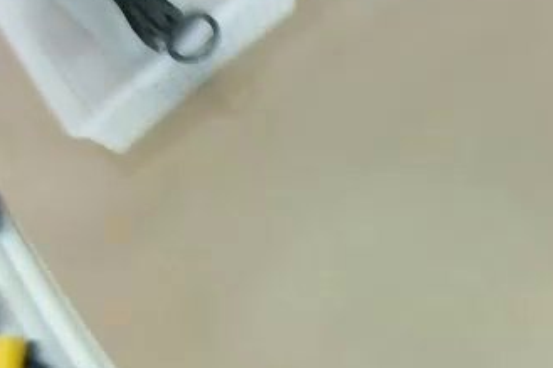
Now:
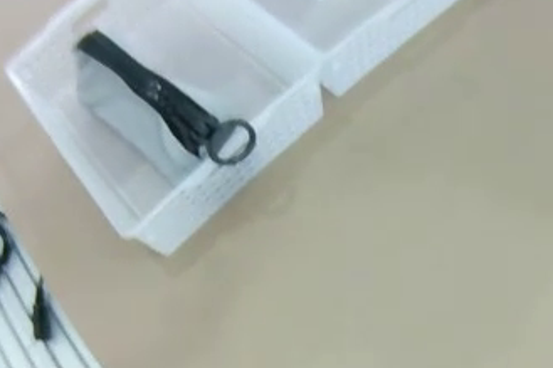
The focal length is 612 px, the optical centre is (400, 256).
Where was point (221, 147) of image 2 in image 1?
[181, 42]
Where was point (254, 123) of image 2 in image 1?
[219, 17]
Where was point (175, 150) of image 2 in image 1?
[132, 42]
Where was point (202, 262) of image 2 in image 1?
[156, 162]
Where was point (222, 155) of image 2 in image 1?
[183, 52]
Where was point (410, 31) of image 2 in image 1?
out of view
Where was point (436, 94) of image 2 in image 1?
out of view
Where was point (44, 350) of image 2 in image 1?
out of view
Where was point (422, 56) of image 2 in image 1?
out of view
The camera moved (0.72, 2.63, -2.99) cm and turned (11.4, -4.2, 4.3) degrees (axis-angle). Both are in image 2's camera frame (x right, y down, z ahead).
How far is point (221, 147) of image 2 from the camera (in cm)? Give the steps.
Same point in image 1: (181, 42)
Lens distortion: too large to triangulate
Depth ≈ 45.9 cm
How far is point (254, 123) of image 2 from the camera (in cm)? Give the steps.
Same point in image 1: (219, 17)
Lens distortion: too large to triangulate
Depth ≈ 47.0 cm
